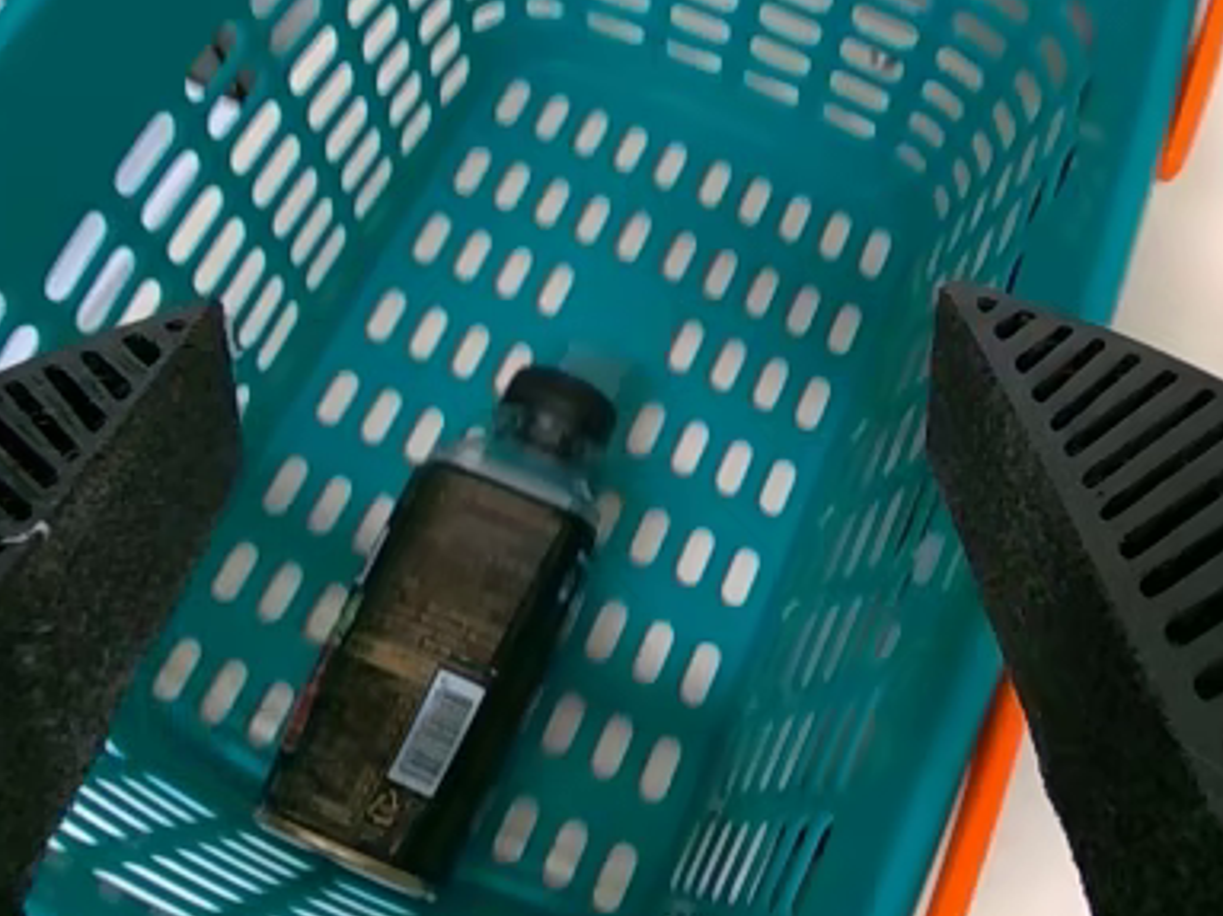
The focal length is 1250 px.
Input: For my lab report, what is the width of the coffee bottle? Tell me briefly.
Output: 60mm, roughly.
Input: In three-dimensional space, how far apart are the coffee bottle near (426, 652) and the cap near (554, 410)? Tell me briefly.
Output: The distance is about 89mm.
